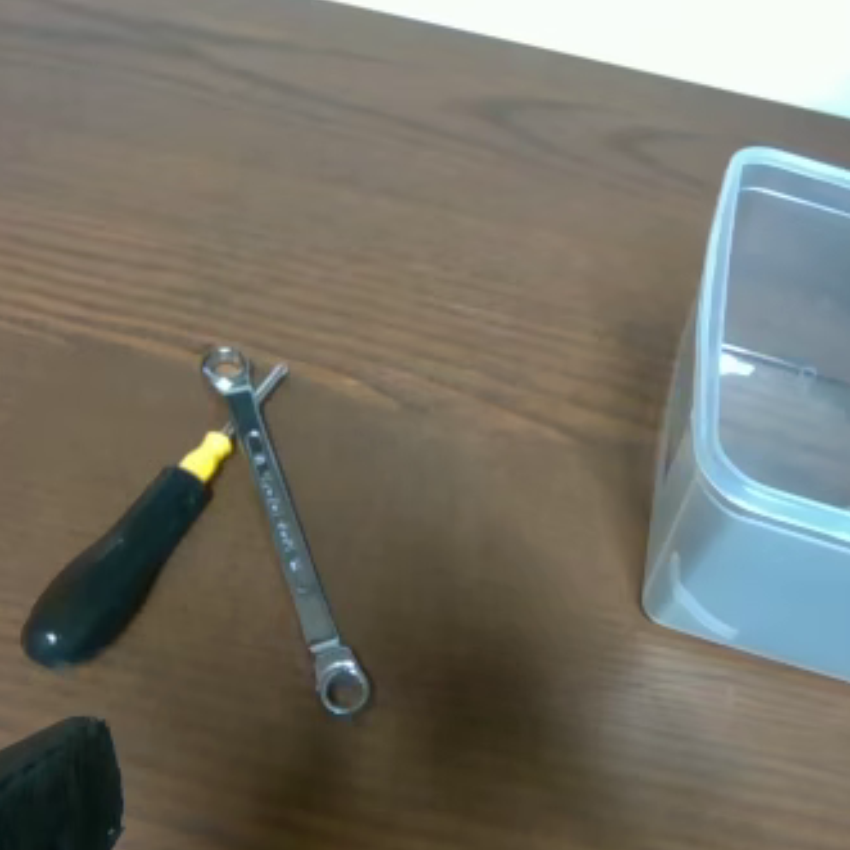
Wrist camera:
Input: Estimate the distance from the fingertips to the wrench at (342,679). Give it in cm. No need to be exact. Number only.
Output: 19
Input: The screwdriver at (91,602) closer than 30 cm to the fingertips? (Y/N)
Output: Y
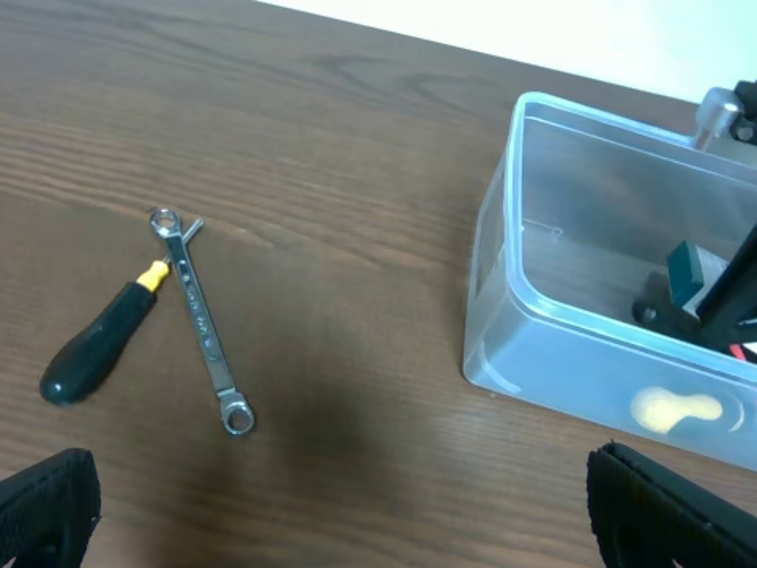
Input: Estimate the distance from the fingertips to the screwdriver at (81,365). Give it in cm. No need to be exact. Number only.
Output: 21
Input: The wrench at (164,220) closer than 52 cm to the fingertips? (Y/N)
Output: Y
